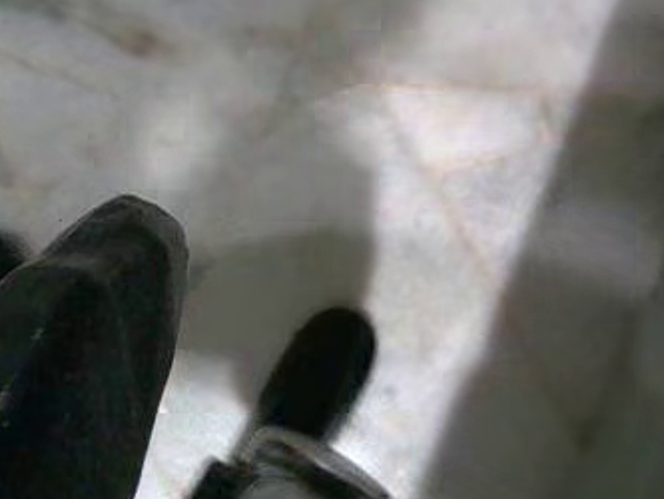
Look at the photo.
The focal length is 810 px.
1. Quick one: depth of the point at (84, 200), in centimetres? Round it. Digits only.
68
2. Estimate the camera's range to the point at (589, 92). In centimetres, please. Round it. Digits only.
67
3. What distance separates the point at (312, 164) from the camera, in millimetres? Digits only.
675
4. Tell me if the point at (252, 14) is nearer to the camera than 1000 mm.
Yes.
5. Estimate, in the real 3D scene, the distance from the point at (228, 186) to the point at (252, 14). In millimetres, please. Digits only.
146
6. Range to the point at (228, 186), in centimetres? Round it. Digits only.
68
